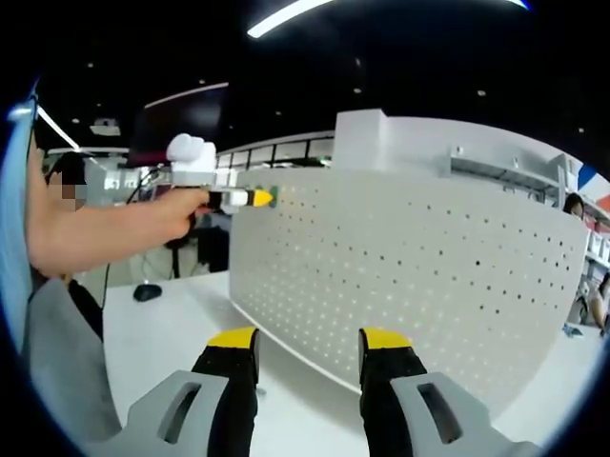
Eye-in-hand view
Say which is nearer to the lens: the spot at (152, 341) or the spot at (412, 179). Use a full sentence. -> When the spot at (152, 341) and the spot at (412, 179) are compared by distance to the camera, the closer is the spot at (412, 179).
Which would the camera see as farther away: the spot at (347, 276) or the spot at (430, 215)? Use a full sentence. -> Ranking the spot at (347, 276) and the spot at (430, 215) by depth, the farther comes out as the spot at (347, 276).
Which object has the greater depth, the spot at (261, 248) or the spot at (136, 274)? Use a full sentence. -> In terms of distance to the camera, between the spot at (261, 248) and the spot at (136, 274) the larger belongs to the spot at (136, 274).
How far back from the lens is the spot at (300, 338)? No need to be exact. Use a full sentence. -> Along the camera's viewing axis, the spot at (300, 338) is 364 millimeters out.
